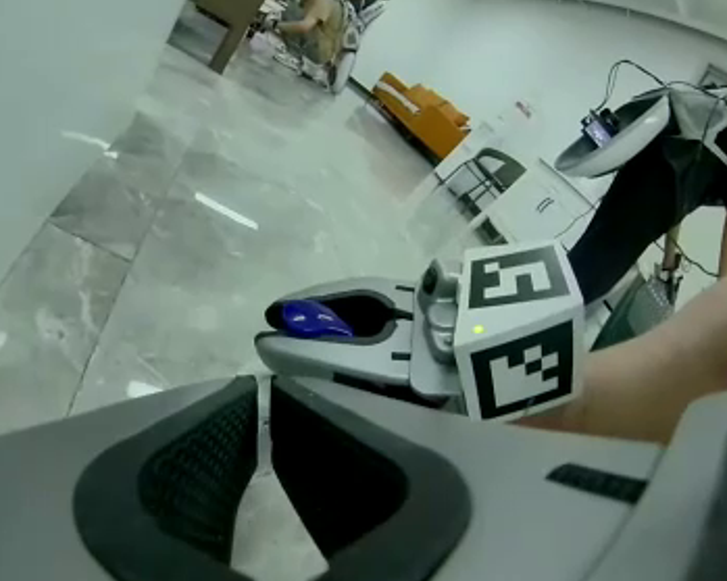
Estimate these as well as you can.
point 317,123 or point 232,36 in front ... Point 232,36
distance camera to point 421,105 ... 3.74m
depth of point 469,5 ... 4.03m
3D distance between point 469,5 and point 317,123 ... 5.05m
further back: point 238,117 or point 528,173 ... Point 528,173
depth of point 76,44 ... 0.13m
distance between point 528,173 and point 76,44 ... 2.78m
